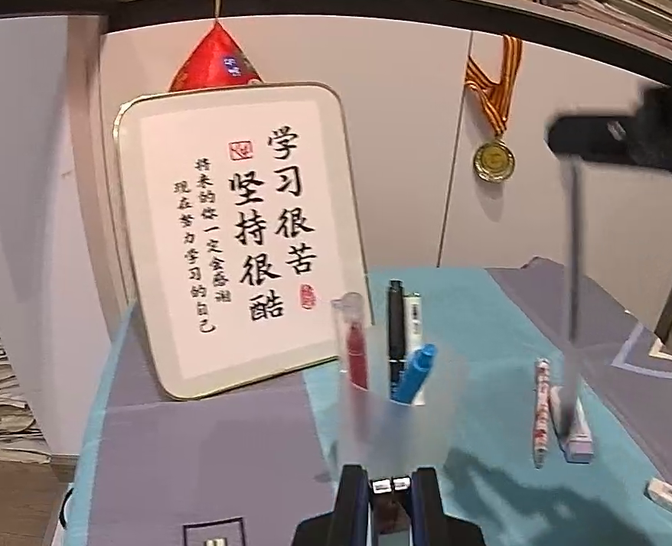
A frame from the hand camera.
Q1. Which is further off, the point at (x=400, y=16) or the point at (x=228, y=414)? Tell me briefly.
A1. I'd go with the point at (x=400, y=16).

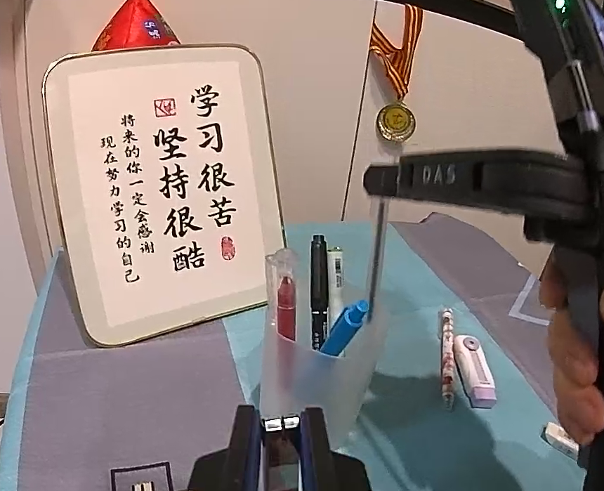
Q2. Which is further off, the point at (x=259, y=79) or the point at (x=267, y=383)? Tell me briefly.
A2. I'd go with the point at (x=259, y=79).

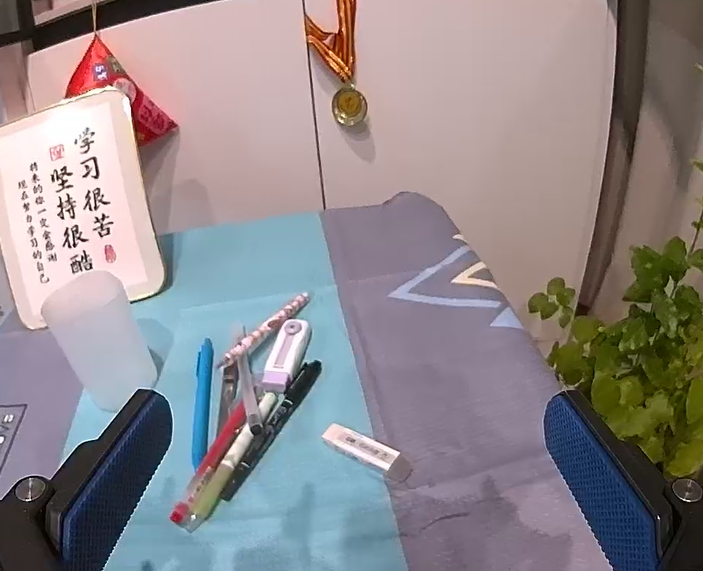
Q3. Which is further off, the point at (x=296, y=262) or the point at (x=259, y=123)? Tell me briefly.
A3. I'd go with the point at (x=259, y=123).

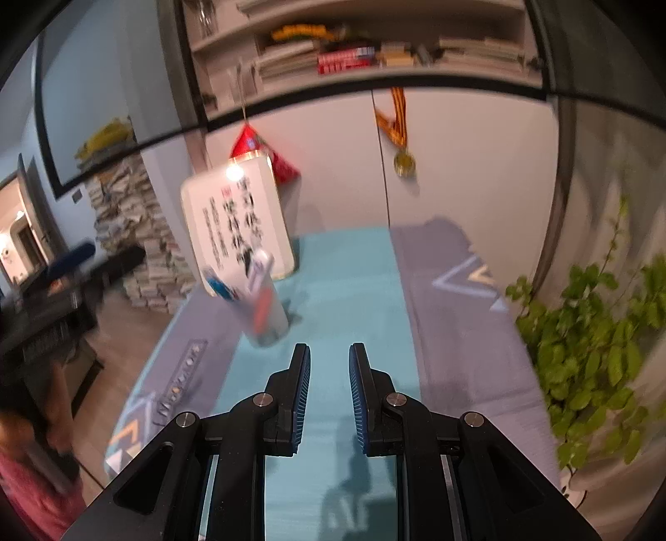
Q4. Which is further off, the point at (x=543, y=255) or the point at (x=272, y=191)? Tell me briefly.
A4. I'd go with the point at (x=543, y=255).

